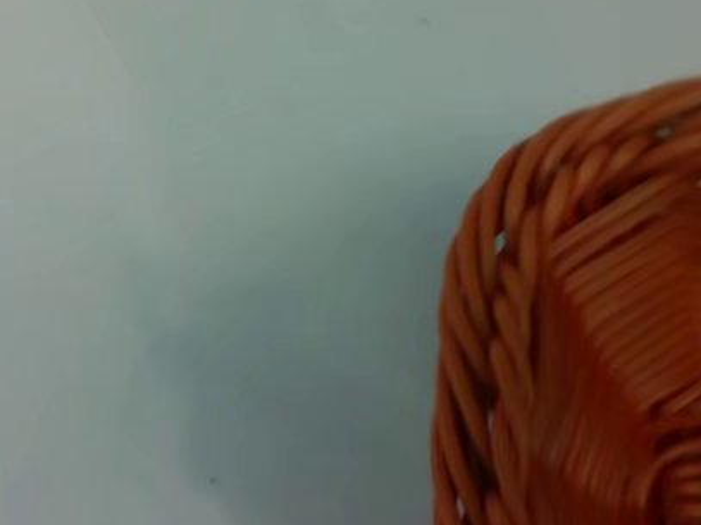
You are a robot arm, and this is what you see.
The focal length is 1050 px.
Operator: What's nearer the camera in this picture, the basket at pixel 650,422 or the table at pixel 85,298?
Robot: the basket
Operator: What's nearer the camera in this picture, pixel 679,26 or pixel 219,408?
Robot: pixel 219,408
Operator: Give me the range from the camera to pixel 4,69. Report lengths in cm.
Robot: approximately 32.7 cm
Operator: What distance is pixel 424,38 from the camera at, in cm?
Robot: approximately 32.2 cm
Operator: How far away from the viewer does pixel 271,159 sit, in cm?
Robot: approximately 30.3 cm
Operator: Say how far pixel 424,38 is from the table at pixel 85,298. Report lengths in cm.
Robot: approximately 12.8 cm
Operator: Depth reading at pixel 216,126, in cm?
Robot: approximately 30.9 cm
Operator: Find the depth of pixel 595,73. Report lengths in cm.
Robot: approximately 31.2 cm
